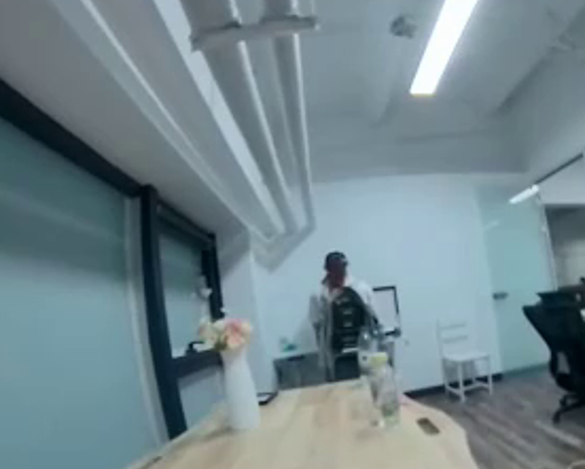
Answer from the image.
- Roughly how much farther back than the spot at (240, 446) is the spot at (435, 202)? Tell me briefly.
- My estimate is 3.26 meters.
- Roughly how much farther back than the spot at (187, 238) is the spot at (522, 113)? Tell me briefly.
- My estimate is 1.56 meters.
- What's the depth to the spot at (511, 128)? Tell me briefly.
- Somewhere near 4.23 meters.
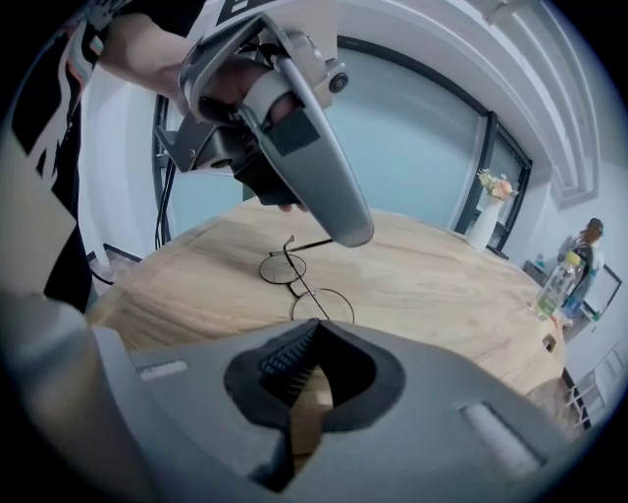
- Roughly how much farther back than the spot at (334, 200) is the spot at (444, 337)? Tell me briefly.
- My estimate is 0.03 meters.
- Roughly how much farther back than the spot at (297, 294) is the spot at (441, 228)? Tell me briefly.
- My estimate is 0.53 meters.
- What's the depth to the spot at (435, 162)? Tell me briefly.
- Somewhere near 0.87 meters.
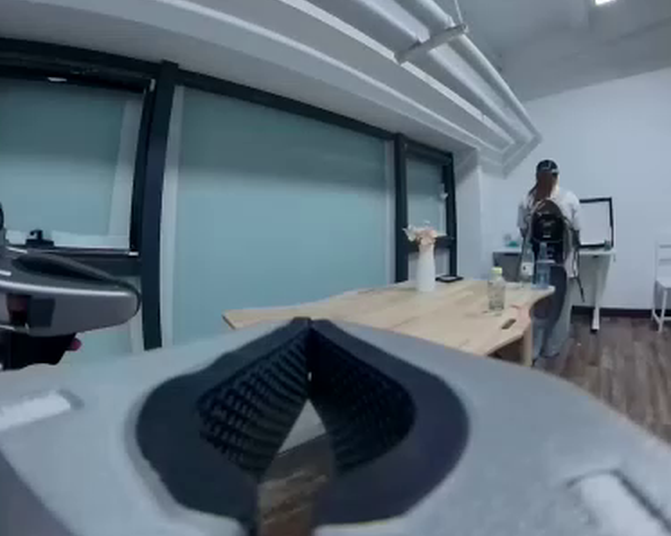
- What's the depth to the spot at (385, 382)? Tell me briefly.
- Somewhere near 0.08 meters.
